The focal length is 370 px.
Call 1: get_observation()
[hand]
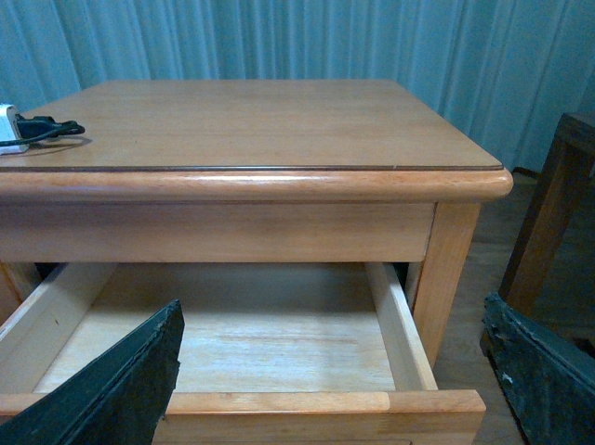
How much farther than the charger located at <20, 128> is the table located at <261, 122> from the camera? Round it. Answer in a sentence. The distance from the camera to the table located at <261, 122> minus the distance to the charger located at <20, 128> comes out to 4 in.
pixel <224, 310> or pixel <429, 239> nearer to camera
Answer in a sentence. Checking pixel <224, 310> against pixel <429, 239>, the one with less depth is pixel <429, 239>.
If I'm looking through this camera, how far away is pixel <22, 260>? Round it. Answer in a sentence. Measured from the camera, pixel <22, 260> is 13 in away.
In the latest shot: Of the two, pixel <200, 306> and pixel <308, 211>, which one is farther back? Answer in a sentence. As for pixel <200, 306> and pixel <308, 211>, the farther away is pixel <200, 306>.
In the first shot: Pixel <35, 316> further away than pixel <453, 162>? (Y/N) Y
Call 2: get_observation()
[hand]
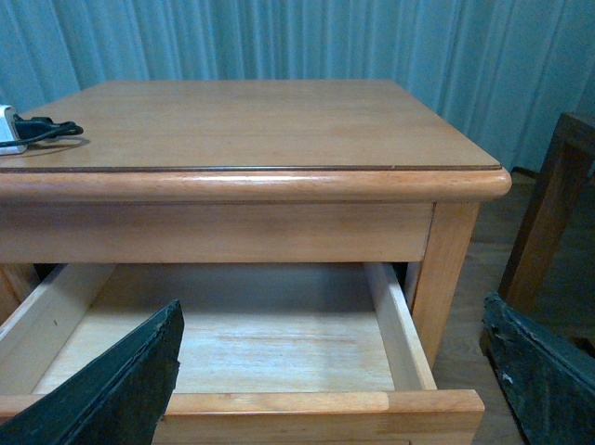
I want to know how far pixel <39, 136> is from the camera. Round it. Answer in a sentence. In this image, the depth of pixel <39, 136> is roughly 12 in.
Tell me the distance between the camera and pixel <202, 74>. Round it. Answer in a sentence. Measured from the camera, pixel <202, 74> is 44 in away.
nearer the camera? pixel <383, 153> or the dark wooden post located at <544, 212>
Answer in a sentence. In this photo, of pixel <383, 153> and the dark wooden post located at <544, 212>, the one closer to the camera is pixel <383, 153>.
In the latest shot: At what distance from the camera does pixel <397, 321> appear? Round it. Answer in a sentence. Pixel <397, 321> lies at roughly 13 in from the camera.
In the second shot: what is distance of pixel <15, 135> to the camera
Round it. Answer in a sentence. As far as I can tell, pixel <15, 135> is 11 in from the camera.
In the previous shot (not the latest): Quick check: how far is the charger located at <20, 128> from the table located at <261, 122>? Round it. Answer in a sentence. The straight-line distance between the charger located at <20, 128> and the table located at <261, 122> is 8 in.
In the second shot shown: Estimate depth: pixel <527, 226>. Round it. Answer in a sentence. The z-distance from the camera to pixel <527, 226> is 21 in.
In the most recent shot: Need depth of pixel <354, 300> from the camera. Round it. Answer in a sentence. From where the picture was taken, pixel <354, 300> is about 17 in away.
